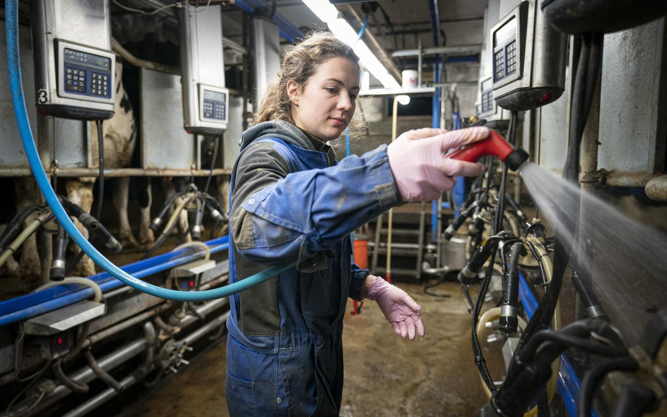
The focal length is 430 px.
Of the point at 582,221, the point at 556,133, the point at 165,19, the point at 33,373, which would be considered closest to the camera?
the point at 582,221

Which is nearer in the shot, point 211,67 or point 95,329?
point 95,329

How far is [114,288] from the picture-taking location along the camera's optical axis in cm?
266

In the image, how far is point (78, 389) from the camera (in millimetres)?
2340

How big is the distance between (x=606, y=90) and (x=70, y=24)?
274 cm

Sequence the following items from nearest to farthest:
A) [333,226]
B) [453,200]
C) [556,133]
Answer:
[333,226] → [556,133] → [453,200]

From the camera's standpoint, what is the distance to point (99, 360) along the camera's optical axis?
2.66 m

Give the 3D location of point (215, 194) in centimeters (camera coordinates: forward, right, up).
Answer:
(656, -178, 21)

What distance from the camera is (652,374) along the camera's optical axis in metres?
0.61

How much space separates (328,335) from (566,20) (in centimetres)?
102

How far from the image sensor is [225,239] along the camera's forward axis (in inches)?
159

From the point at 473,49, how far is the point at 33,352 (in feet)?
18.9

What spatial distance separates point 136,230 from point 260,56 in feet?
9.02

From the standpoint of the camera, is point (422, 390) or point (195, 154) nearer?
point (422, 390)

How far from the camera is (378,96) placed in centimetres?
484

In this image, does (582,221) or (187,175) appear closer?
(582,221)

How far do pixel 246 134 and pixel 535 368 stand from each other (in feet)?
3.03

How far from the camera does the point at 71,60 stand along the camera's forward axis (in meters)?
2.32

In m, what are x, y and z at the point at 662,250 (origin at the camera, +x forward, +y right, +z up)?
(1.56, 1.18, -0.15)

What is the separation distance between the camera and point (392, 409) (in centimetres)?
291

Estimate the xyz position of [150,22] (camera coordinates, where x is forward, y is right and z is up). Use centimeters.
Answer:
(500, -212, 215)

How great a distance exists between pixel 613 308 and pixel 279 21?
4.94m

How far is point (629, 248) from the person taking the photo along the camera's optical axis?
1834 mm
